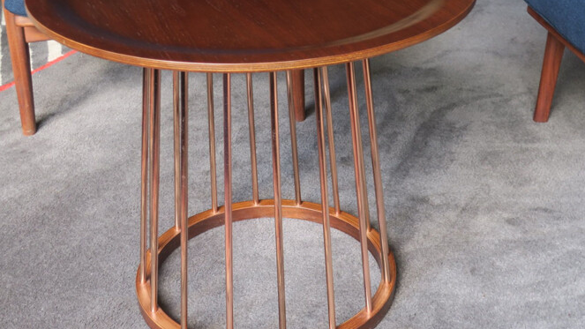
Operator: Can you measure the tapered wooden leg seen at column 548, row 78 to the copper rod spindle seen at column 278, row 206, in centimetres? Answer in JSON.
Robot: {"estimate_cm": 83.0}
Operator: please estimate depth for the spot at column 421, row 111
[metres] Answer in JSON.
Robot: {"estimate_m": 2.389}
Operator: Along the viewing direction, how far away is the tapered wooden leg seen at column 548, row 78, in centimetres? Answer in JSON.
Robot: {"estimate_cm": 229.3}
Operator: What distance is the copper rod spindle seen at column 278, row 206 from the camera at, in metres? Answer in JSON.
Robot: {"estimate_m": 1.641}
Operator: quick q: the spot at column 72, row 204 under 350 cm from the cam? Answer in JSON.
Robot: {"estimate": true}
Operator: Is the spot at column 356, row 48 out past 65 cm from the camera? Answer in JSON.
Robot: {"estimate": true}
